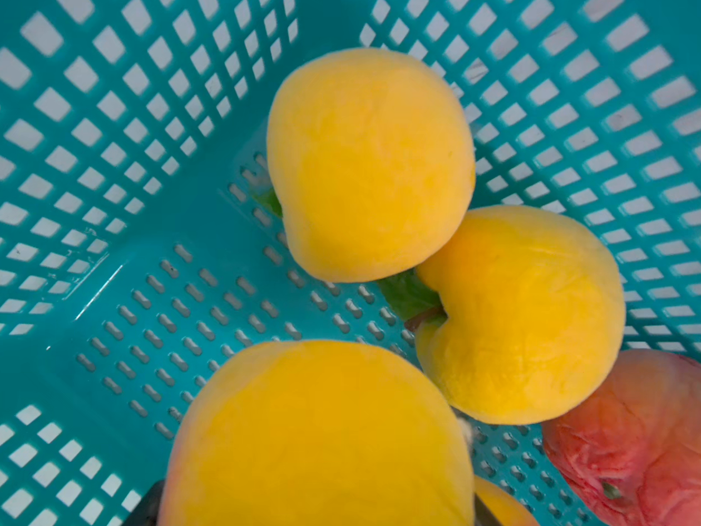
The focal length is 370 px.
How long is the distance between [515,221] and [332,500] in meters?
0.110

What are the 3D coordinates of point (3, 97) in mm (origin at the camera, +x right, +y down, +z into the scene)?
(-80, -36, 79)

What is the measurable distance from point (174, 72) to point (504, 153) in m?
0.132

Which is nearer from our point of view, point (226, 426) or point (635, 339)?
point (226, 426)

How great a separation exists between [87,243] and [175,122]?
5.5 centimetres

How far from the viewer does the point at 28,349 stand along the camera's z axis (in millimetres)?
138

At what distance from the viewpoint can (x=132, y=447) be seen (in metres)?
0.155

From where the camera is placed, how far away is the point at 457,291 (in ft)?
0.449

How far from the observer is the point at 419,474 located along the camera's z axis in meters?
0.068

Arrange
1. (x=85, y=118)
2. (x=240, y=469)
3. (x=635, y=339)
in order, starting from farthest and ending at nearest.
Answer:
(x=635, y=339) → (x=85, y=118) → (x=240, y=469)

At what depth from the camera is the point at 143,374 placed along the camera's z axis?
0.159 metres

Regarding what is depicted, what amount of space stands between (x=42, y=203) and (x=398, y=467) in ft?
0.398

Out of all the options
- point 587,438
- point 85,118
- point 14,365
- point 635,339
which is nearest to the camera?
point 85,118

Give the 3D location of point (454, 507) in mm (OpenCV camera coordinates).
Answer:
(18, 41, 69)

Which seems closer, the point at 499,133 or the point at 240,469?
the point at 240,469

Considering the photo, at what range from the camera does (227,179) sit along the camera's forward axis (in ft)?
0.557

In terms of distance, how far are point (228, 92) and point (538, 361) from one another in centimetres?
14.5

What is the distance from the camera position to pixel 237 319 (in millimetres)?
170

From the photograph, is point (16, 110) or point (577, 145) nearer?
point (16, 110)

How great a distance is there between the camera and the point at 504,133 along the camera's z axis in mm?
162

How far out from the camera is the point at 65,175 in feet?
0.349

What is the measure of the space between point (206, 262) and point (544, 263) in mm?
133

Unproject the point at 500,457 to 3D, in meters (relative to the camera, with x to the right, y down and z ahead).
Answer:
(0.078, 0.097, 0.206)
